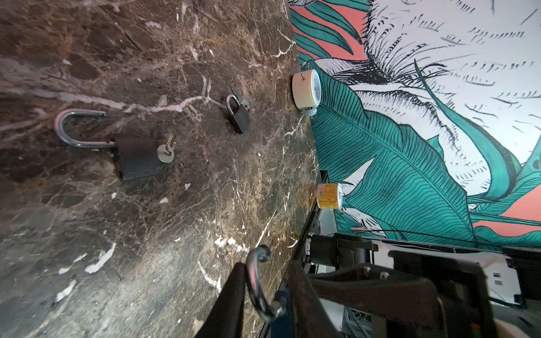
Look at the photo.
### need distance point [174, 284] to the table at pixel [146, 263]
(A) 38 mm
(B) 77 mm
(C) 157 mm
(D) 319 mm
A

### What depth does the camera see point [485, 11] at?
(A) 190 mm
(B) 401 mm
B

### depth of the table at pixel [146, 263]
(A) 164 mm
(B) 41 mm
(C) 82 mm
A

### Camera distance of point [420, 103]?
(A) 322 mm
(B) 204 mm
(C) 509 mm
C

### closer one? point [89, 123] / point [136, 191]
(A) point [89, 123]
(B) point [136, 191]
A

